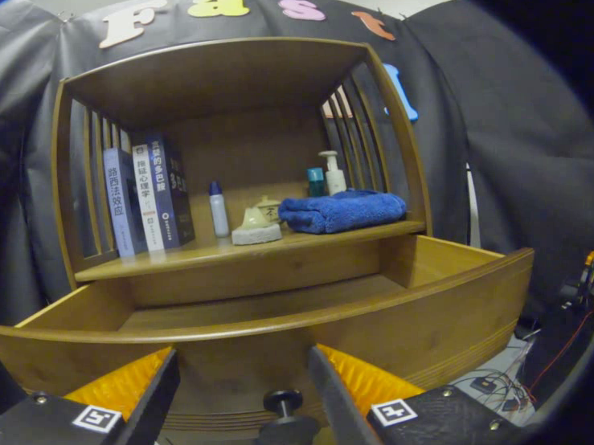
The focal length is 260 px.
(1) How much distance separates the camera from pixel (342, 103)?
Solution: 557 millimetres.
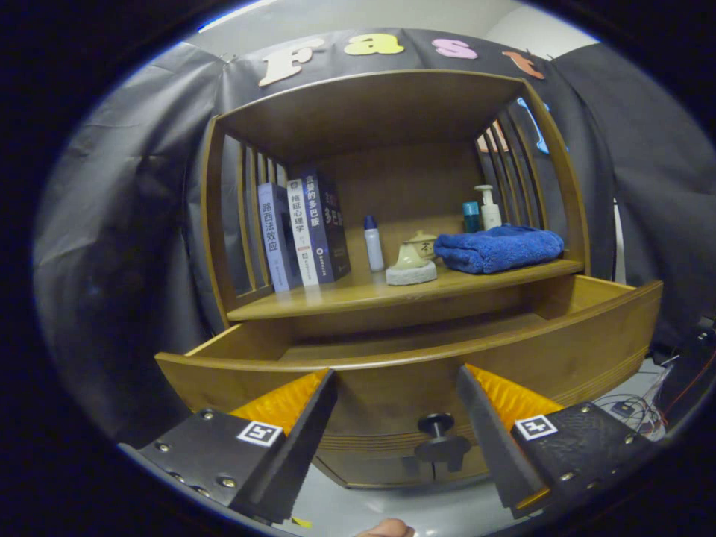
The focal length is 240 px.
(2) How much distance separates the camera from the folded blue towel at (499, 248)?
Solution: 280 millimetres.
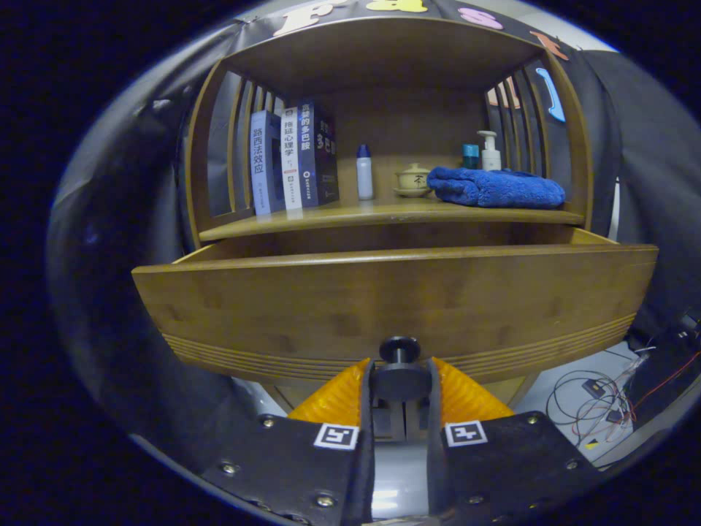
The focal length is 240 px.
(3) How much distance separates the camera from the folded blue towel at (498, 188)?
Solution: 233 millimetres.
